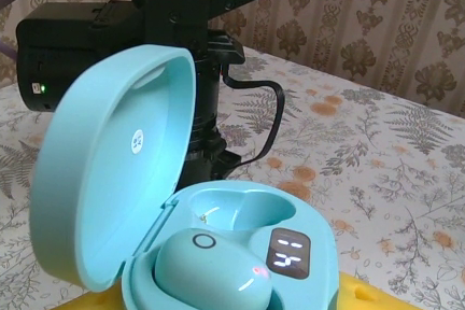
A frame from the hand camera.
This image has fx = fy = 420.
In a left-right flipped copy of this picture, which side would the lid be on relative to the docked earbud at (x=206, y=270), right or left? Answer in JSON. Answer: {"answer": "right"}
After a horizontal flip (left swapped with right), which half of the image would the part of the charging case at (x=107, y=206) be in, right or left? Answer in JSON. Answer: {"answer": "right"}
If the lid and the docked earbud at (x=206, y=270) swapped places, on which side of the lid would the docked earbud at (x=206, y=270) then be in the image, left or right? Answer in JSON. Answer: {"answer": "left"}
